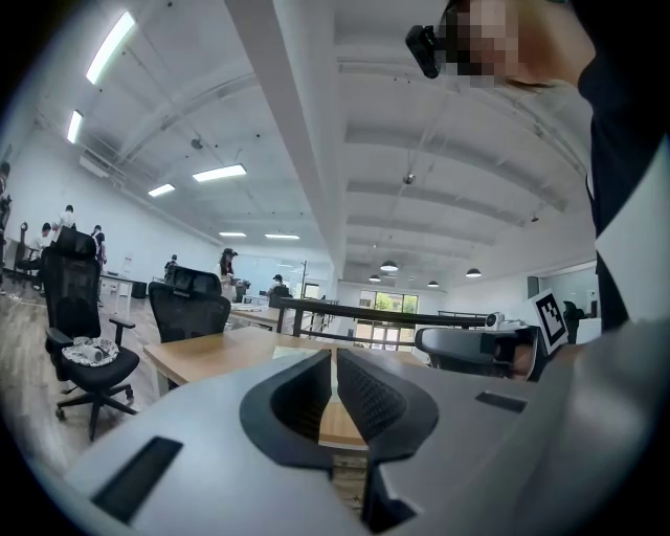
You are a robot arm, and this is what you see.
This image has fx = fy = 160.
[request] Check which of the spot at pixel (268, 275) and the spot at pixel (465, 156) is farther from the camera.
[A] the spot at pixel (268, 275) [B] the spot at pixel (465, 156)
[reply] A
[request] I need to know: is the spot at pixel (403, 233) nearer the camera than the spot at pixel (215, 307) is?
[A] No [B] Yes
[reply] A
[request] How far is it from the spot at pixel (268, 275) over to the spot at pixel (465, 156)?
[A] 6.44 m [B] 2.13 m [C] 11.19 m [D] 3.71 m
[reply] A
